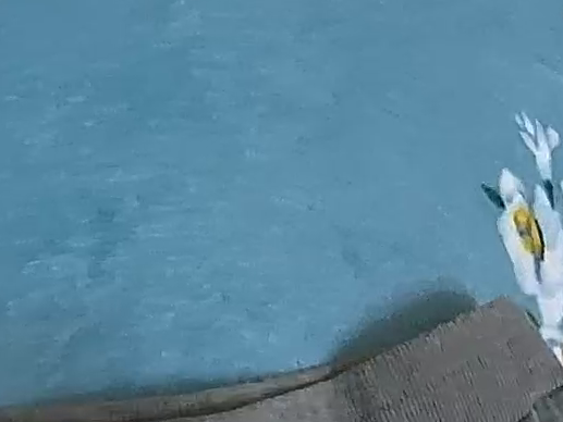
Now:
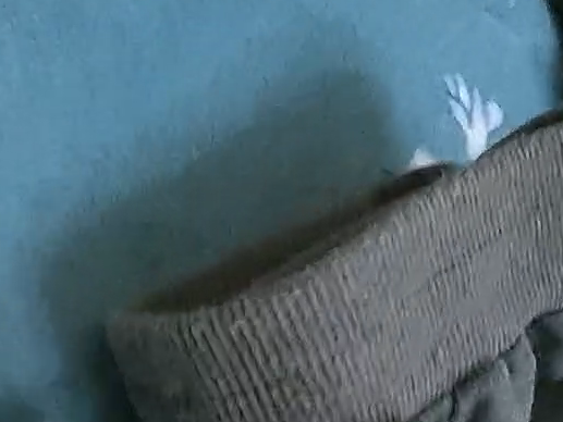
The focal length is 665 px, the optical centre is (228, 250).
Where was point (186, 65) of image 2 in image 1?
[355, 129]
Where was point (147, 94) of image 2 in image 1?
[336, 149]
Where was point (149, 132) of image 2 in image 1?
[341, 172]
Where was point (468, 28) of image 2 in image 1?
[524, 76]
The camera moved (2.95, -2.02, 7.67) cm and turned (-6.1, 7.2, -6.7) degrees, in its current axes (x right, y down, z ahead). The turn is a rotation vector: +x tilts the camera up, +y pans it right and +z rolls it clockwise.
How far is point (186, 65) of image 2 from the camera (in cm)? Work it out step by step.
Match in image 1: (355, 129)
Lens distortion: too large to triangulate
Depth by eye ≈ 13.6 cm
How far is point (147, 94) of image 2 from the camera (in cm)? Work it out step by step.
Match in image 1: (336, 149)
Lens distortion: small
With the camera's turn undone = (336, 149) rotated by (6.1, -7.2, 6.7) degrees = (268, 86)
Parallax in x = 268 − 147 = 121 px
Pixels from centre = 268 − 228 = 40 px
Depth = (focal length × move right − pixels from centre × move ahead) / parallax = (665 × 2.95 − 40 × 7.67) / 121 = (1961.75 − 306.8) / 121 = 1654.95 / 121 = 13.7 cm
